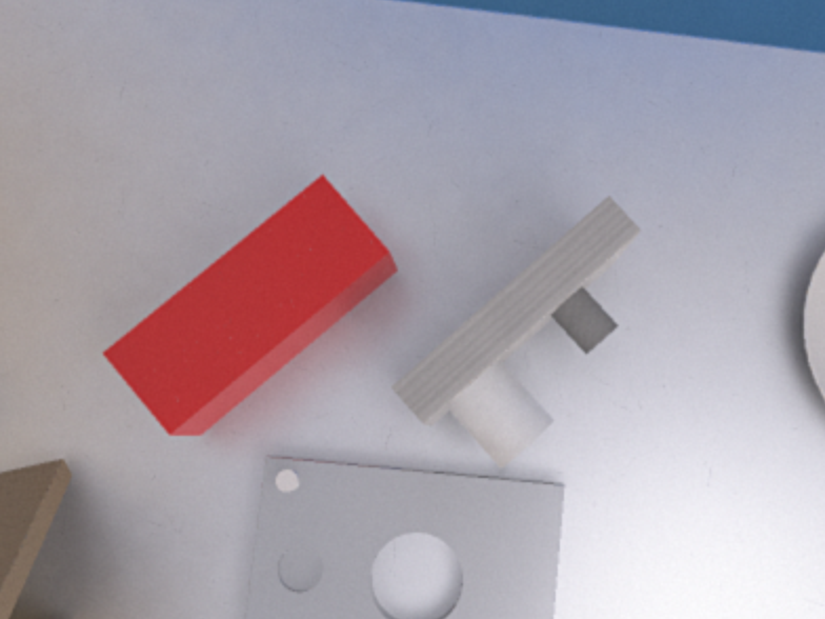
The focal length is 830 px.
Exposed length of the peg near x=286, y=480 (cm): 0.6
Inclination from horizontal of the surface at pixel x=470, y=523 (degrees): 0
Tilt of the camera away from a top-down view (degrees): 9
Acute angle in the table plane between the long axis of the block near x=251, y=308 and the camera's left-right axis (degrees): 40
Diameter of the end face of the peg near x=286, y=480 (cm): 1.1
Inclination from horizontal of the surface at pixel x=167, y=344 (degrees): 0
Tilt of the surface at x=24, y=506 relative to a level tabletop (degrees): 53
